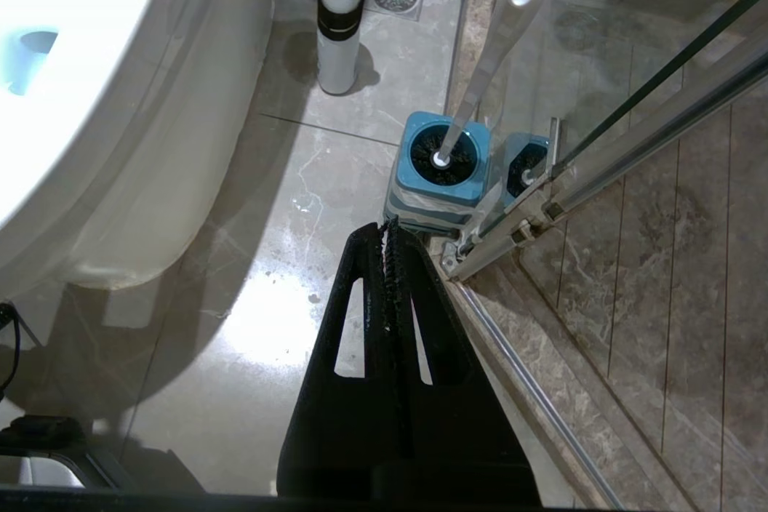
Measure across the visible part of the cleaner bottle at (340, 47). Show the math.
Actual size ≈ 5.5 cm
Edge pixels: (317, 47), (358, 47)
Size in the image = 358 − 317 = 41 px
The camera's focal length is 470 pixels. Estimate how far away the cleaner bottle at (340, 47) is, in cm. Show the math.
Distance from the camera = focal length × actual size / size in the image = 470 × 5.5 / 41 = 63.0 cm
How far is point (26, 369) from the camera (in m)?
0.61
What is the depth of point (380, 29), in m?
0.75
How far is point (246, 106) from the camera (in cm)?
68.7
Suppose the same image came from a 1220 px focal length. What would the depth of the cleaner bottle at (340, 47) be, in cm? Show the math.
Distance from the camera = focal length × actual size / size in the image = 1220 × 5.5 / 41 = 163.7 cm
